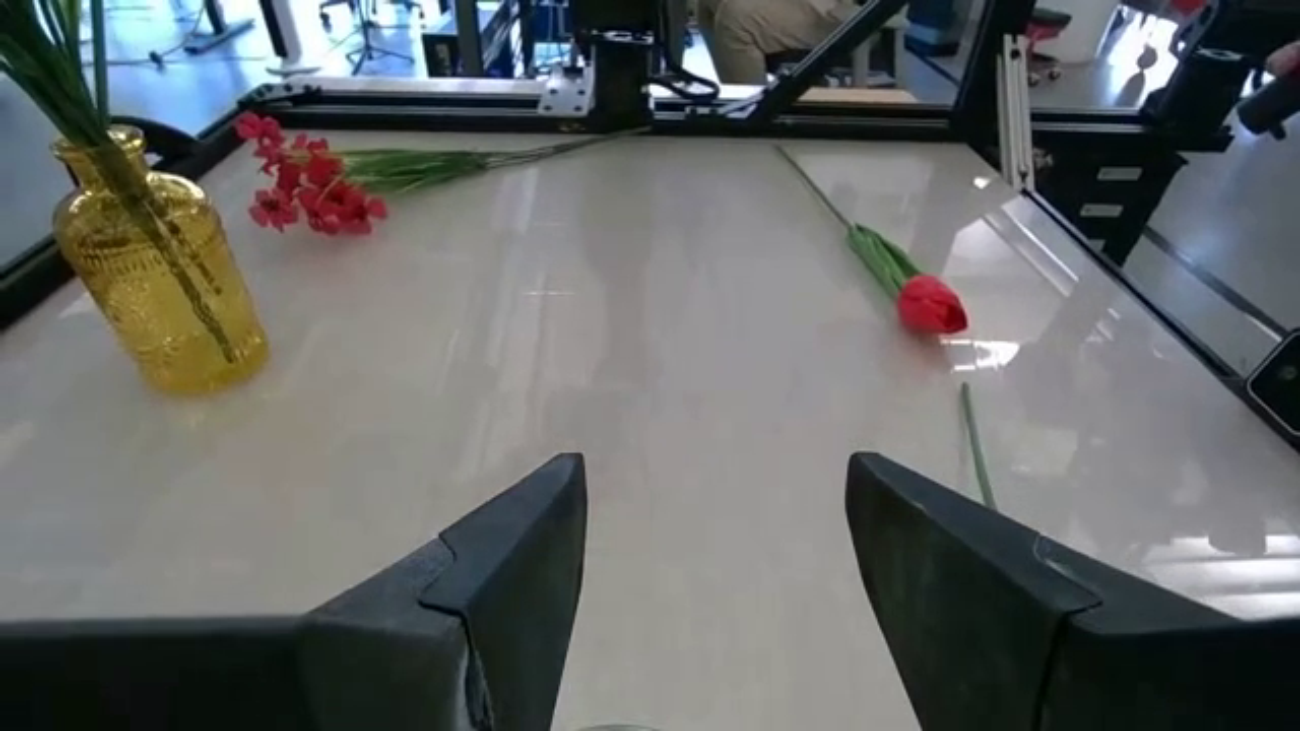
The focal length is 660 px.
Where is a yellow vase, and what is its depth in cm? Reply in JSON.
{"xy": [137, 224], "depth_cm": 29.8}
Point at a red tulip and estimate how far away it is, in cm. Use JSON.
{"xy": [931, 313], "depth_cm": 39.9}
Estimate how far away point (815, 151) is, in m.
0.659
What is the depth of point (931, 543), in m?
0.080
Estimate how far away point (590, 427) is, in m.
0.343
